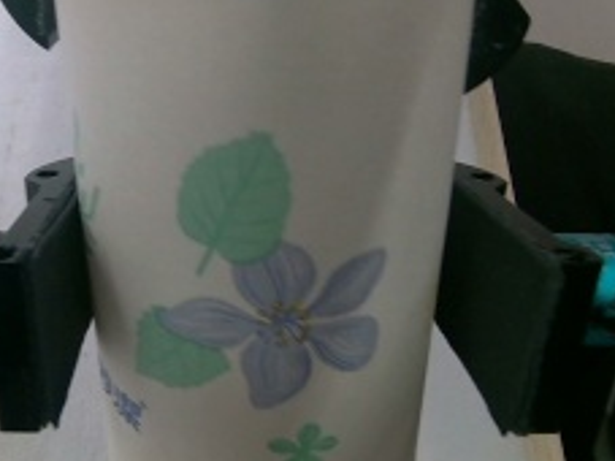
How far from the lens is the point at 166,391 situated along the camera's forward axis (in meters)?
0.074

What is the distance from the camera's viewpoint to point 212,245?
0.209ft

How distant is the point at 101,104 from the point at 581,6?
1.035m

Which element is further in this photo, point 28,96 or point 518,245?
point 28,96

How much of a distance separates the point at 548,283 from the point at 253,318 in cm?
3.3

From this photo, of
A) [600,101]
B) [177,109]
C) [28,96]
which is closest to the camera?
[177,109]

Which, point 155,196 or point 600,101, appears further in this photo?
point 600,101

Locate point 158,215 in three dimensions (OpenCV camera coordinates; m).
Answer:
(-0.017, -0.002, 0.064)

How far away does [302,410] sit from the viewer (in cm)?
7.3

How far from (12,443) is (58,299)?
3.65 inches

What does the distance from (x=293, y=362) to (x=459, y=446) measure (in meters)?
0.104

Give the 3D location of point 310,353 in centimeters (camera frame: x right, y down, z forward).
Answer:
(0.0, 1.4, 7.0)

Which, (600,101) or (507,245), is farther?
(600,101)

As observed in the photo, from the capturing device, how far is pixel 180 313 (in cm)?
6.8

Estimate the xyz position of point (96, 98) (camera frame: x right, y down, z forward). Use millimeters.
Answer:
(-24, -15, 63)

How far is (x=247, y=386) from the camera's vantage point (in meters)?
0.071

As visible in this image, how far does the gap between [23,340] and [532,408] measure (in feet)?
0.199

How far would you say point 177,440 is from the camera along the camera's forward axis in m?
0.076

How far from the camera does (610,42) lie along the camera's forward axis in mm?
929

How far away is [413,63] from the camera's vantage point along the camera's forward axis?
0.204 ft

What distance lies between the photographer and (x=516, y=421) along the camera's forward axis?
0.078 meters

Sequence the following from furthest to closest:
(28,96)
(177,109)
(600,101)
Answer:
(600,101) → (28,96) → (177,109)

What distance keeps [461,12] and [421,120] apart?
1.2 centimetres
